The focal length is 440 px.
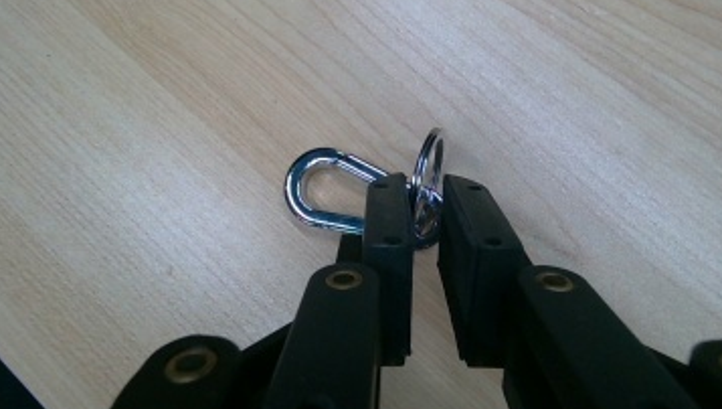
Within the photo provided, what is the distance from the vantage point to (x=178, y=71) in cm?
14.4

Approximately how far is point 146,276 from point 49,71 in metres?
0.077

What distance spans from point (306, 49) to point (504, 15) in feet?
0.207

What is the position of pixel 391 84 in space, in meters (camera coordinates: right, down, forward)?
(0.010, -0.037, 0.135)

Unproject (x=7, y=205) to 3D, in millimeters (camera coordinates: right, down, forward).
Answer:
(-110, 0, 144)

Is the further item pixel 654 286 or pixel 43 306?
pixel 43 306

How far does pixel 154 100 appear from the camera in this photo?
14.3cm

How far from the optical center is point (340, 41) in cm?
13.9

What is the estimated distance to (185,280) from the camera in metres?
0.133

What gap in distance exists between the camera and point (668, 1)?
0.128 metres

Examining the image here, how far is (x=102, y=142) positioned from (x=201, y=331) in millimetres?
68

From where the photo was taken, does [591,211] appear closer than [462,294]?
No

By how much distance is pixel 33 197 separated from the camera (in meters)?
0.143

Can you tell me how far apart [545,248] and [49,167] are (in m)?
0.154

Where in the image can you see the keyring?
(425, 181)

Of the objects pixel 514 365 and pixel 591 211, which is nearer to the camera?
pixel 514 365

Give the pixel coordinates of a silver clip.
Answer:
(318,195)

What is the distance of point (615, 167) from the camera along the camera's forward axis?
0.123 metres

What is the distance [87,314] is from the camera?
13.5cm
